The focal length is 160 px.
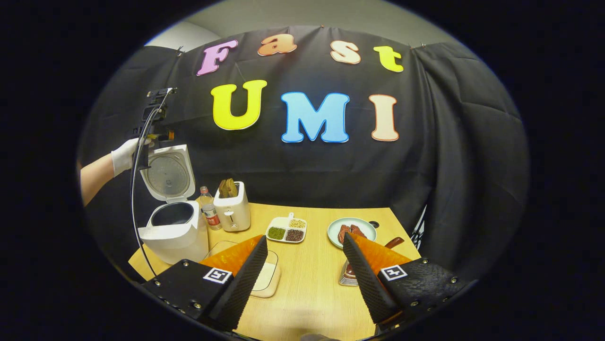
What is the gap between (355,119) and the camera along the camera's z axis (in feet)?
2.318

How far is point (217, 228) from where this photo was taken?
52.5cm

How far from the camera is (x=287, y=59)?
60.1 cm

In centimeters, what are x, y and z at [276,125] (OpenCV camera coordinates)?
(-13.2, -27.3, 71.8)

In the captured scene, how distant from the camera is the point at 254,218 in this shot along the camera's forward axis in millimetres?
641

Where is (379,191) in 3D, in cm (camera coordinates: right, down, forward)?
(44.9, 11.3, 81.2)

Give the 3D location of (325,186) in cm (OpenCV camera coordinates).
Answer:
(12.3, 7.8, 81.6)

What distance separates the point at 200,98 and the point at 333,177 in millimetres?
947

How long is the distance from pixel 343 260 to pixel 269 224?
34.2 centimetres

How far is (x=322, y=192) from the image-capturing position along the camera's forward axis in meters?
0.827

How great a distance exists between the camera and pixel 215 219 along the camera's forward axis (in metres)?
0.510

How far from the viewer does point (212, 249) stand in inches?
16.17

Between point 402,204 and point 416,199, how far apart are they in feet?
0.305

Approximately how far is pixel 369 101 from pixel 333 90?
0.660ft

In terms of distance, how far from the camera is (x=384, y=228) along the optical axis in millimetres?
545

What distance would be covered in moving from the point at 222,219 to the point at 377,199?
32.44 inches

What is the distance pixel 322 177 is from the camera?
2.630ft

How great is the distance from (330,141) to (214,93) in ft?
2.373
